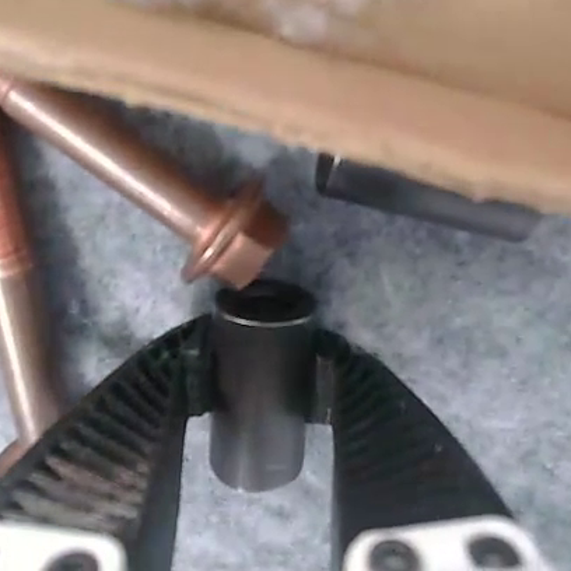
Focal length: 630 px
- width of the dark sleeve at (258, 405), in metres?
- 0.018 meters
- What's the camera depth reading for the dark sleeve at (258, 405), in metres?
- 0.108 meters
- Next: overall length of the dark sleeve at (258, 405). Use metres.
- 0.039 meters
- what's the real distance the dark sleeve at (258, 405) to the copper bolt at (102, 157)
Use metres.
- 0.049 meters
